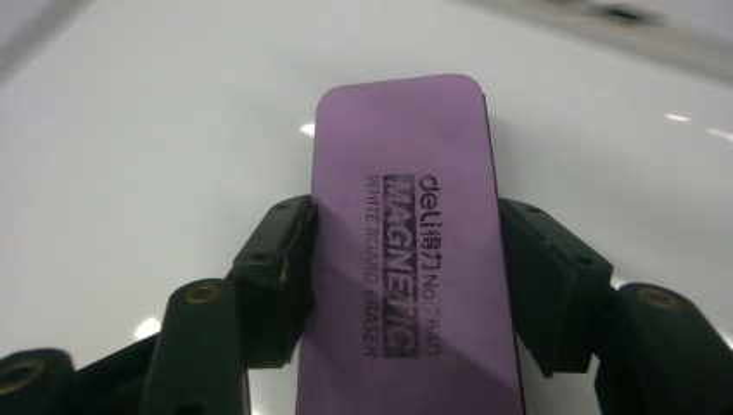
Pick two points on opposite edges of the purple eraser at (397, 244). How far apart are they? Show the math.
Real size ≈ 4.2 cm
Edges: (317, 244), (500, 244)
Size in the image = 500 - 317 = 183 px
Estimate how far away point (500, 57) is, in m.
0.146
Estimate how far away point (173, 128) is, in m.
0.158
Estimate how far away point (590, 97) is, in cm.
13.4
